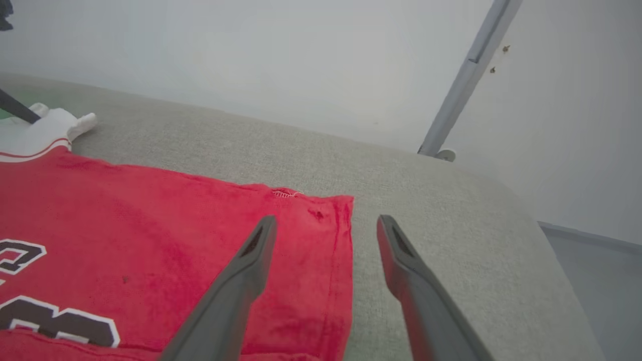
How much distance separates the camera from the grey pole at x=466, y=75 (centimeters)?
44.4 centimetres.

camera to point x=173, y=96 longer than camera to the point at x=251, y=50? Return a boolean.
True

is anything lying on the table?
yes, there is

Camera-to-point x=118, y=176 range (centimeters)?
22.5 centimetres.

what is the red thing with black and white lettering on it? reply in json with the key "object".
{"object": "garment"}

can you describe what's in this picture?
a red piece of clothing with black and white lettering lies on a grey speckled table, with a pale wall or panel behind it and two dark gripper fingers at the bottom.

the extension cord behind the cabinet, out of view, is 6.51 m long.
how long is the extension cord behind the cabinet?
the extension cord is 6.51 m long.

